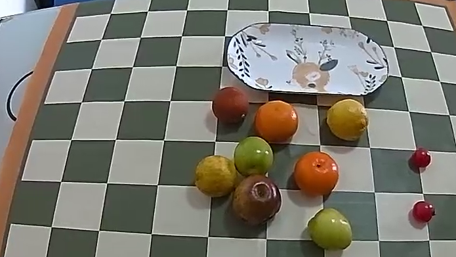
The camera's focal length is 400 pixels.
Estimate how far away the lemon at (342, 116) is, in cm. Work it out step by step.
Real span ≈ 6.1 cm
Endpoints: (329, 110), (366, 128)
Apparent span = √((366 - 329)² + (128 - 110)²) = 41 px
Depth = focal length · real span / apparent span = 400 · 6.1 / 41 = 59.5 cm
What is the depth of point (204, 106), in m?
0.628
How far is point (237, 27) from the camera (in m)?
0.703
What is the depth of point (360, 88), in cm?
63.2
